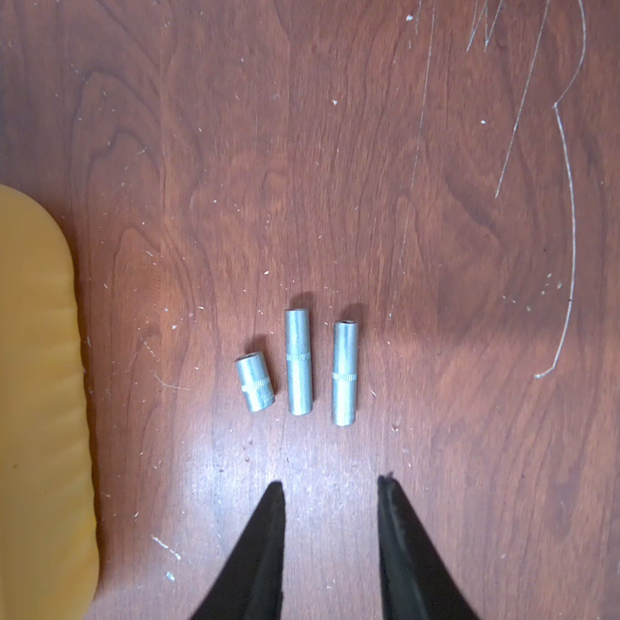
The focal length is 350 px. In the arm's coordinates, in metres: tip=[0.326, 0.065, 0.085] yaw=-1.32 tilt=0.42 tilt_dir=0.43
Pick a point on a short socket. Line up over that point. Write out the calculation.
Short socket: at (251, 367)
Spot straight below the gripper: (351, 413)
Error right in the image ≈ -0.047 m
Error up in the image ≈ 0.020 m
Image right, in the arm's axes = (cos(yaw), sin(yaw)) = (cos(-1.32), sin(-1.32)) = (0.248, -0.969)
Image up, in the arm's axes = (-sin(yaw), cos(yaw)) = (0.969, 0.248)
Move = error right * image right + error up * image up = -0.047 * (0.248, -0.969) + 0.020 * (0.969, 0.248) = (0.008, 0.051) m
Goal = tip + move = (0.326, 0.065) + (0.008, 0.051) = (0.334, 0.116) m
Distance to move = sqrt(0.008^2 + 0.051^2) = 0.052 m
Lined up before the move (within 0.02 m)? 0.052 >= 0.02, so no
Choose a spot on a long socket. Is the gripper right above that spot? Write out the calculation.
Long socket: at (347, 330)
Spot straight below the gripper: (351, 413)
Error right in the image ≈ -0.002 m
Error up in the image ≈ 0.037 m
Image right, in the arm's axes = (cos(yaw), sin(yaw)) = (cos(-1.32), sin(-1.32)) = (0.248, -0.969)
Image up, in the arm's axes = (-sin(yaw), cos(yaw)) = (0.969, 0.248)
Move = error right * image right + error up * image up = -0.002 * (0.248, -0.969) + 0.037 * (0.969, 0.248) = (0.035, 0.011) m
Goal = tip + move = (0.326, 0.065) + (0.035, 0.011) = (0.361, 0.076) m
Distance to move = sqrt(0.035^2 + 0.011^2) = 0.037 m
Lined up (within 0.02 m)? 0.037 >= 0.02, so no
